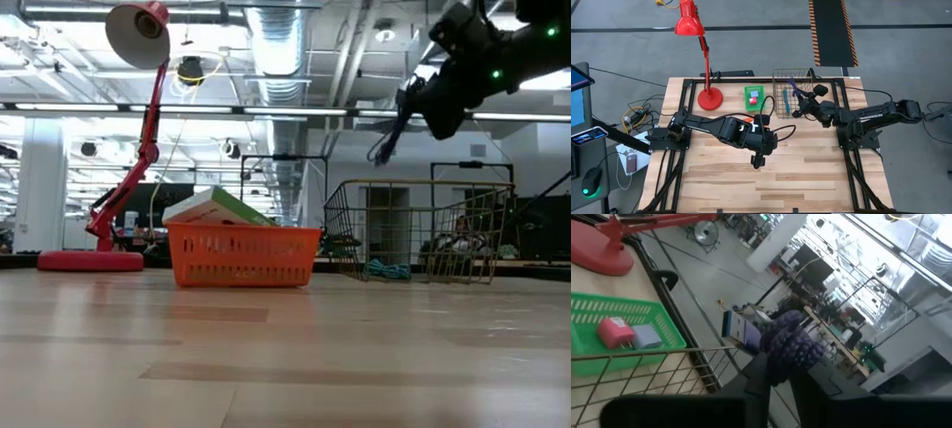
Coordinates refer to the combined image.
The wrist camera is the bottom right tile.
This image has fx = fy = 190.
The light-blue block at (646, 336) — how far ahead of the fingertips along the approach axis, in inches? 8.2 inches
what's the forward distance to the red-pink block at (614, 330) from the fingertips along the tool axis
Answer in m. 0.175 metres
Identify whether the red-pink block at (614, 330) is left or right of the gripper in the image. left
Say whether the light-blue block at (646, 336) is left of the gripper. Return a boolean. true
